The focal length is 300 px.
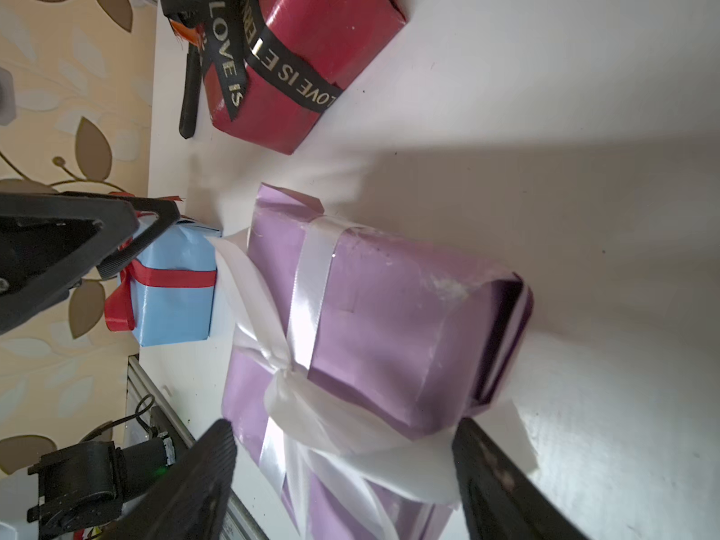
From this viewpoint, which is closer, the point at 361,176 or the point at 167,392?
the point at 361,176

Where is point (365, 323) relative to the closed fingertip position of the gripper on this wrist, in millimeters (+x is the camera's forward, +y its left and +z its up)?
(21, -8, 30)

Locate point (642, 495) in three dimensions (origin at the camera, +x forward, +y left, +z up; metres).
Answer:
(0.129, -0.111, -0.083)

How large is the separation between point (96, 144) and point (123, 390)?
52.1 cm

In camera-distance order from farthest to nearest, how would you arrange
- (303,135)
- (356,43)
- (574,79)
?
(303,135) > (356,43) > (574,79)

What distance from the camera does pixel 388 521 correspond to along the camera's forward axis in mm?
102

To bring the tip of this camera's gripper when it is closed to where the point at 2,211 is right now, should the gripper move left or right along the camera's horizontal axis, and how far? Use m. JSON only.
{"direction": "left", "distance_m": 0.175}

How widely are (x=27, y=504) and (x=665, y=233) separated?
587 mm

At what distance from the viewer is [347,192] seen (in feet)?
0.741

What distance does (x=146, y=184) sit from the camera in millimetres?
665

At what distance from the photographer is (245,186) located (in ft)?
1.063

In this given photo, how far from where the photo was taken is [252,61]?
0.605 feet

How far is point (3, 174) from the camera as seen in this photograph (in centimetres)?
49.9

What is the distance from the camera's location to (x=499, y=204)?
160 millimetres

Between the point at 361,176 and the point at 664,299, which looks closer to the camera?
the point at 664,299

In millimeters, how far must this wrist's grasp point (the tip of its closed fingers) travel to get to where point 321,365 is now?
37

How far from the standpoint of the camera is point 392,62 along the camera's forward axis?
0.662ft

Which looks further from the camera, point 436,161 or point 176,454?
point 176,454

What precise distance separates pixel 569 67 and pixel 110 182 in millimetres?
804

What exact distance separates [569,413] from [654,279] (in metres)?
0.063

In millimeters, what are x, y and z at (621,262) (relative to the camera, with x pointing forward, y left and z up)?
(132, -107, 3)

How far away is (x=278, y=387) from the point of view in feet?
0.411

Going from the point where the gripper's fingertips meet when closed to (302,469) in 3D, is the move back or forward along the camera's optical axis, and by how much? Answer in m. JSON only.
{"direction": "forward", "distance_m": 0.028}

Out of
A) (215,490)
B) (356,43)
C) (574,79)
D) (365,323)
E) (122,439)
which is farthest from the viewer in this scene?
(122,439)

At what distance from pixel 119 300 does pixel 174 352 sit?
166 millimetres

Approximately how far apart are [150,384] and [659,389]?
2.224ft

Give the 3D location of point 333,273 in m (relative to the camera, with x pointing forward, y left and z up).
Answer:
(0.127, 0.012, -0.001)
